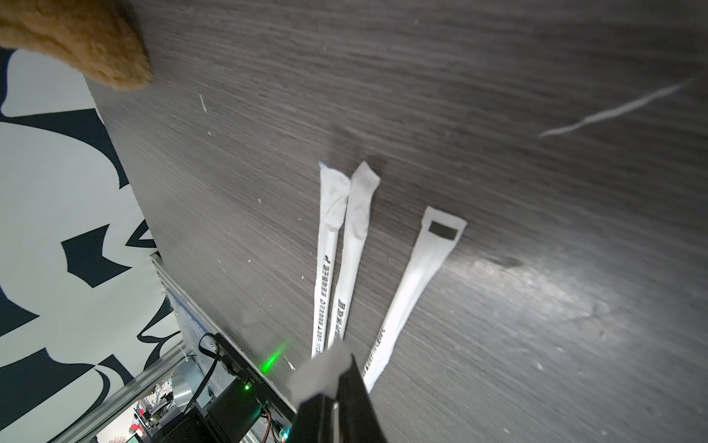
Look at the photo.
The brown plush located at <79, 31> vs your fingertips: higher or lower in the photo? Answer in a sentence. In the photo, the brown plush located at <79, 31> appears higher than the fingertips.
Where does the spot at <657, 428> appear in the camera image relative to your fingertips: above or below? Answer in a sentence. In the camera image, the spot at <657, 428> is below the fingertips.
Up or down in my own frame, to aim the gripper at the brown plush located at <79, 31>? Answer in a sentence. In the gripper frame, pointing straight at the brown plush located at <79, 31> requires the gripper to move up.
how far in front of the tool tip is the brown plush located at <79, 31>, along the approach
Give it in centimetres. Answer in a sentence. The fingertips would come level with the brown plush located at <79, 31> after a forward move of 11.6 cm.
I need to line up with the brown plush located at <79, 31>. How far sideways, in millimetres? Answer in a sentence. I need to move sideways to line up with the brown plush located at <79, 31>, and the move is 157 mm left.
